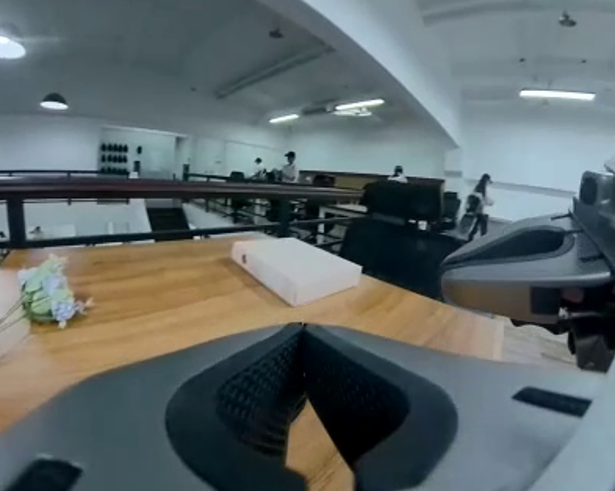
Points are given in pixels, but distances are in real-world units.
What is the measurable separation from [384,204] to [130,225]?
4.87 meters

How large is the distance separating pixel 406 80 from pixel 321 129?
3359 millimetres

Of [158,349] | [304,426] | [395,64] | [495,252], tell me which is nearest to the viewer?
[495,252]

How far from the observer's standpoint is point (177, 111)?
428.2 cm

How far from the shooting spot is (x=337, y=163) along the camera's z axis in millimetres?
5213

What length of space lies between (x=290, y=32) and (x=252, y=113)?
8.505ft

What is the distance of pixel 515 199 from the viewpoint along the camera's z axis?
3390 millimetres

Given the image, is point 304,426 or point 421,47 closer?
point 304,426

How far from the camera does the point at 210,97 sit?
183.03 inches

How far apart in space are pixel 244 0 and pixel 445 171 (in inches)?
173.77

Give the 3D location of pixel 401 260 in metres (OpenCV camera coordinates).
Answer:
(0.353, 0.062, 0.869)

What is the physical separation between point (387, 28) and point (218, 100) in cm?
444.7

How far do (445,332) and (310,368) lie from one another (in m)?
0.49

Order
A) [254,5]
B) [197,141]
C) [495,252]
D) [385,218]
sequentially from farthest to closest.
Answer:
[197,141] > [254,5] > [385,218] > [495,252]

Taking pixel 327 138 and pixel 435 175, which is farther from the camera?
pixel 327 138

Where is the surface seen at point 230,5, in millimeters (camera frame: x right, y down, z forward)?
(-956, -2937, 1941)

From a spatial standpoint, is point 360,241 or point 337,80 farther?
point 337,80

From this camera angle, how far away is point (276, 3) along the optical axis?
96.7cm

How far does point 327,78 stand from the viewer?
389.7cm

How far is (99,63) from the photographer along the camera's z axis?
2.79 m

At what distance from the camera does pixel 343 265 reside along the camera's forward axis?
2.195 feet

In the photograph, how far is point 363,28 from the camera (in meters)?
1.36

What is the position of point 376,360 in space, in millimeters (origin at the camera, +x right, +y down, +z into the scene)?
(23, 39, 77)
